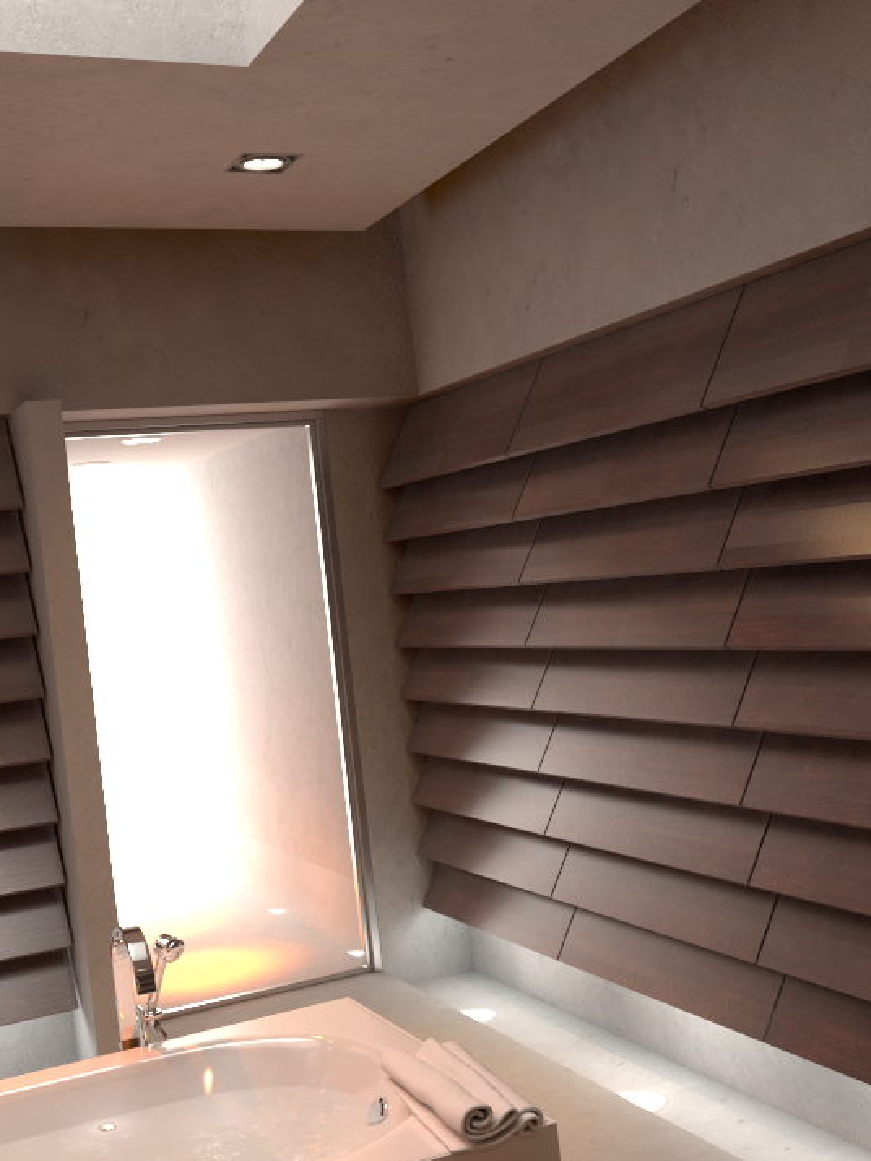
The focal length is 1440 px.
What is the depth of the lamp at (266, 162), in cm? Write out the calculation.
Edge pixels: (231, 163), (292, 164)
Physical span ≈ 16.0 cm
Apparent span = √((292 − 231)² + (164 − 163)²) = 61 px
Distance from the camera = focal length × physical span / apparent span = 1440 × 16.0 / 61 = 377.7 cm
